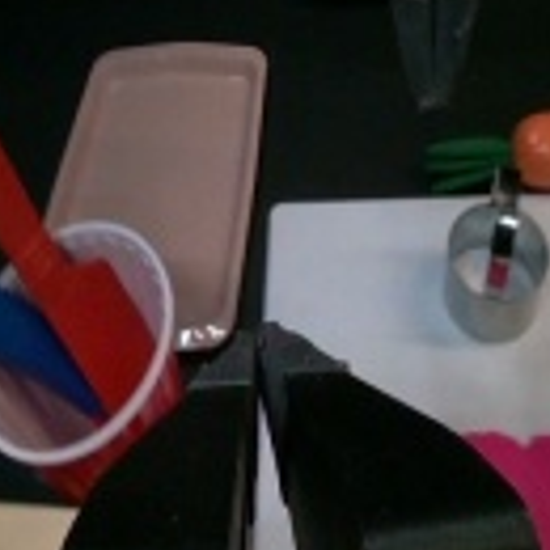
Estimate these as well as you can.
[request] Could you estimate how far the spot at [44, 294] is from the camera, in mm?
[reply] About 318 mm.
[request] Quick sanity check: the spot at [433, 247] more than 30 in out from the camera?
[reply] No.
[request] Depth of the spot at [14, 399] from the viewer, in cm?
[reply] About 32.0 cm.
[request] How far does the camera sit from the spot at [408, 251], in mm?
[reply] About 430 mm.
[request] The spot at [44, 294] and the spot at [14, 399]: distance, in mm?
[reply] About 42 mm.
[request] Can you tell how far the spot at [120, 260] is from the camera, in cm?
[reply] About 33.7 cm.
